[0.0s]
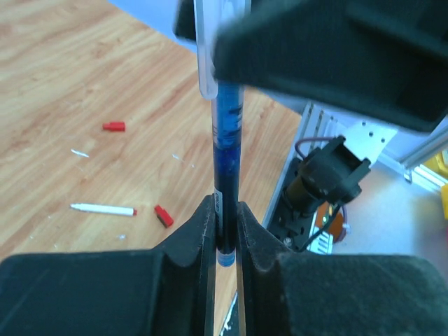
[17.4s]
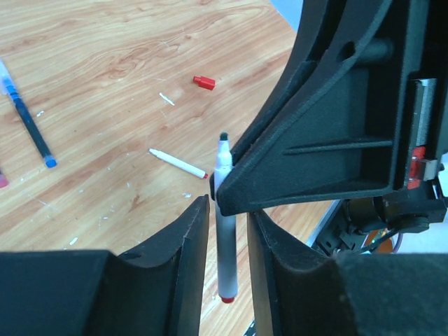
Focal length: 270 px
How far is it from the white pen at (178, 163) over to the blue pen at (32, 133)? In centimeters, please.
16.5
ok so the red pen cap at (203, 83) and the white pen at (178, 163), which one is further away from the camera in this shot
red pen cap
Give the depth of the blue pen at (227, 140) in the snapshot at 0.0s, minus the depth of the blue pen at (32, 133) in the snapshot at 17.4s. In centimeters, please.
-19.7
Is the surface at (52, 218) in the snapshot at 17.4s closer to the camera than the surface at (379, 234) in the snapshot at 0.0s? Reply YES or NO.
YES
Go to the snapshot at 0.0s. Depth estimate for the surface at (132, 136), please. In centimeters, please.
45.1
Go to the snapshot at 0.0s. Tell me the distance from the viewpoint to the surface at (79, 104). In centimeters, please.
45.0
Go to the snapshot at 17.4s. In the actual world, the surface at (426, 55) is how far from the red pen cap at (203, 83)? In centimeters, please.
33.8
